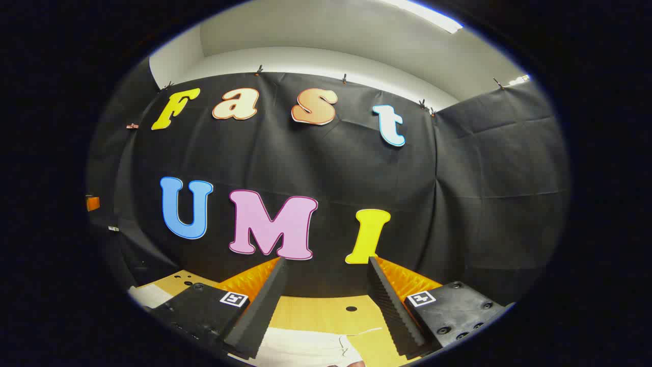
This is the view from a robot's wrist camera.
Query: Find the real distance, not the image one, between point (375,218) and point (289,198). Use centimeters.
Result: approx 37.9 centimeters
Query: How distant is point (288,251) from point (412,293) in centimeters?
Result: That's roughly 61.0 centimeters.
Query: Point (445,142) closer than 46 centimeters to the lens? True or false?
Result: false
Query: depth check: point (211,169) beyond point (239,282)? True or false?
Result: true
